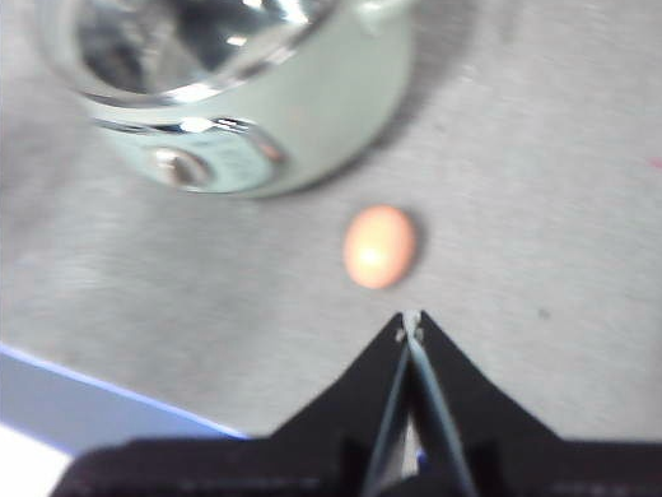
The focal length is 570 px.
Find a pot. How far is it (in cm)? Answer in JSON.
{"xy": [267, 103], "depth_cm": 34.5}
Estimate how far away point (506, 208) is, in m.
0.41
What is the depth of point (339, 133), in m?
0.40
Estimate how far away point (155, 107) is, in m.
0.33
